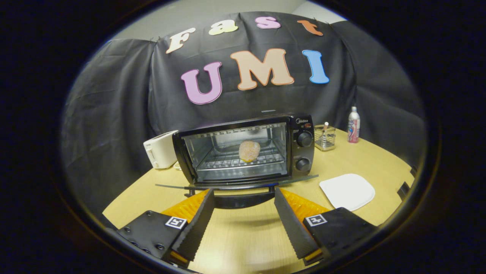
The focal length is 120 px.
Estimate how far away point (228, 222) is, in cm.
20.9
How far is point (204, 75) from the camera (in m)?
0.680
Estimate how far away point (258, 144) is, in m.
0.346
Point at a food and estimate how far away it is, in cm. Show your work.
Pixel: (249, 151)
Edge pixels: (239, 151), (259, 151)
Size in the image = 259 - 239 = 20 px
Actual size ≈ 5.5 cm
Depth = focal length × actual size / size in the image = 120 × 5.5 / 20 = 33.0 cm
